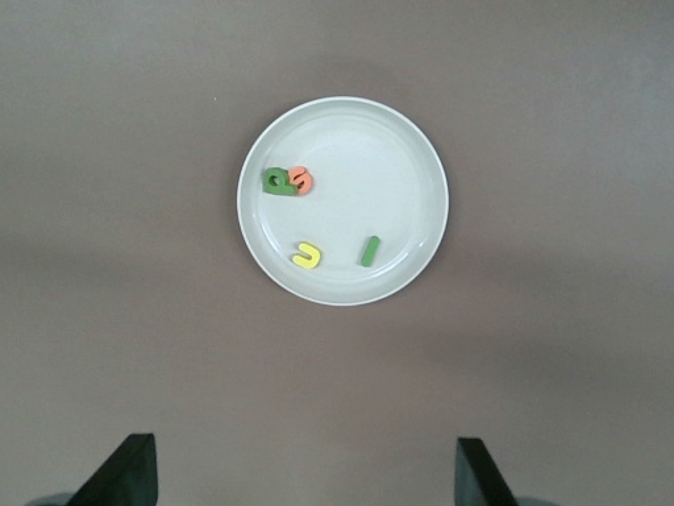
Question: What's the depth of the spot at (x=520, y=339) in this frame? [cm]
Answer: 53.1

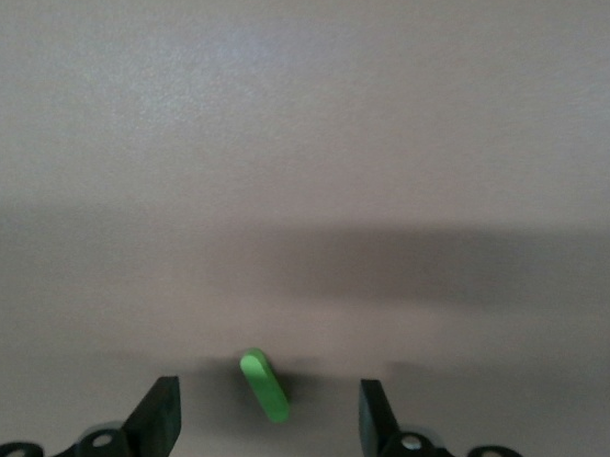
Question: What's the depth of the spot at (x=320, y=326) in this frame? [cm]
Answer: 17.5

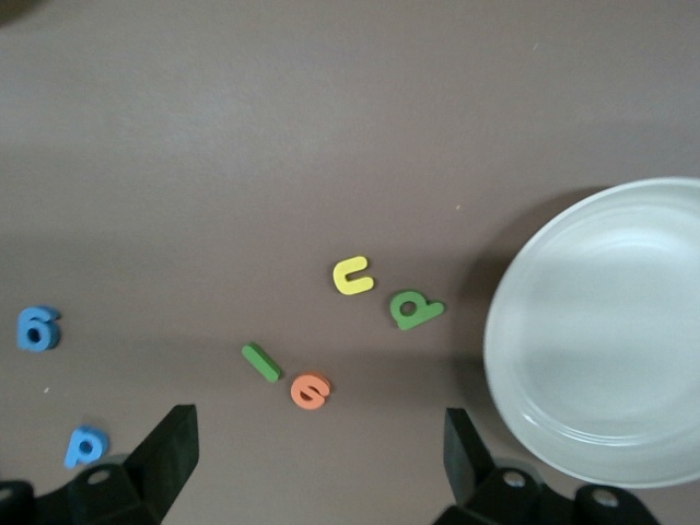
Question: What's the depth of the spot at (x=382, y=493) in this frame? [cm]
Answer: 30.9

